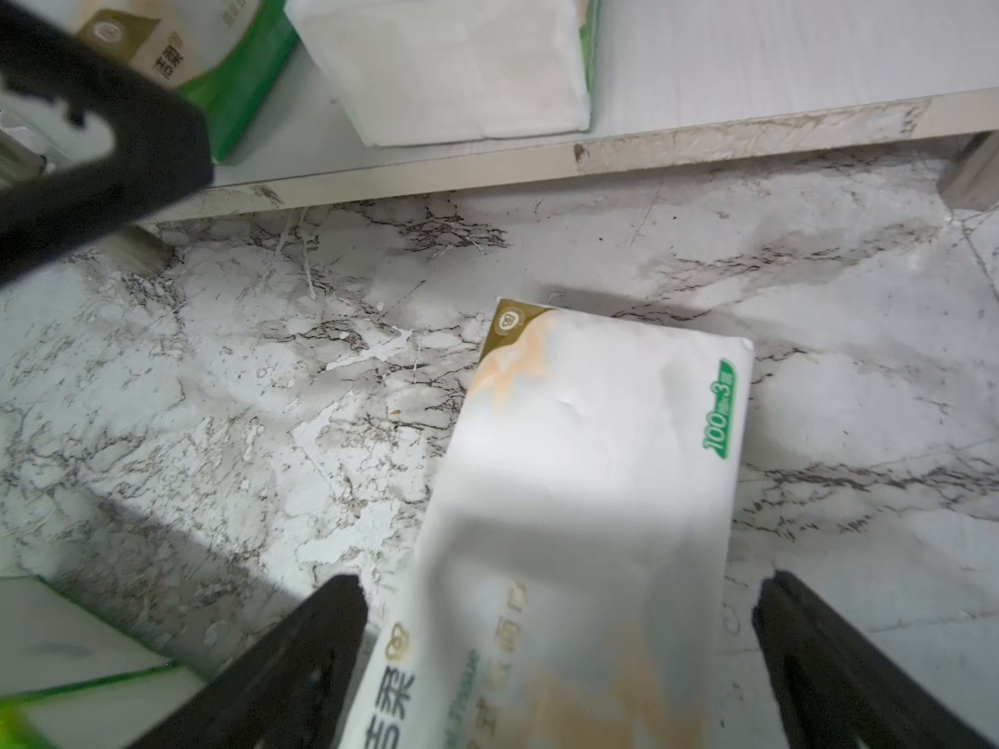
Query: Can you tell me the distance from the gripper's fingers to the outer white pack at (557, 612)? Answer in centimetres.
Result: 1.3 centimetres
